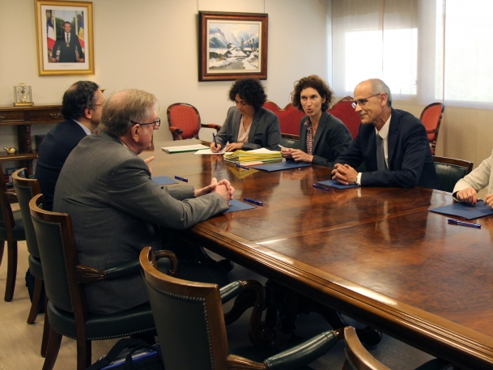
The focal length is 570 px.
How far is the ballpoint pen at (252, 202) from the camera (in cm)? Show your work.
Edges: (243, 199), (263, 204)
Physical size parallel to the image plane ≈ 10.2 cm
Size in pixels = sqrt((263 - 243)^2 + (204 - 199)^2) = 21 px
Depth = focal length * physical size / size in pixels = 570 * 10.2 / 21 = 276.9 cm
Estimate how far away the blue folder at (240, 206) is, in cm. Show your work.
Edges: (225, 211), (255, 207)
Physical size parallel to the image plane ≈ 13.9 cm
Size in pixels = sqrt((255 - 225)^2 + (211 - 207)^2) = 30 px
Depth = focal length * physical size / size in pixels = 570 * 13.9 / 30 = 264.1 cm
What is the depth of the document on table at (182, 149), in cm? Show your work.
Edges: (162, 150), (208, 146)
Physical size parallel to the image plane ≈ 37.9 cm
Size in pixels = sqrt((208 - 162)^2 + (150 - 146)^2) = 46 px
Depth = focal length * physical size / size in pixels = 570 * 37.9 / 46 = 469.6 cm
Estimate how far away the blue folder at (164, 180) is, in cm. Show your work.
Edges: (152, 180), (176, 180)
Physical size parallel to the image plane ≈ 13.8 cm
Size in pixels = 176 - 152 = 24 px
Depth = focal length * physical size / size in pixels = 570 * 13.8 / 24 = 327.8 cm
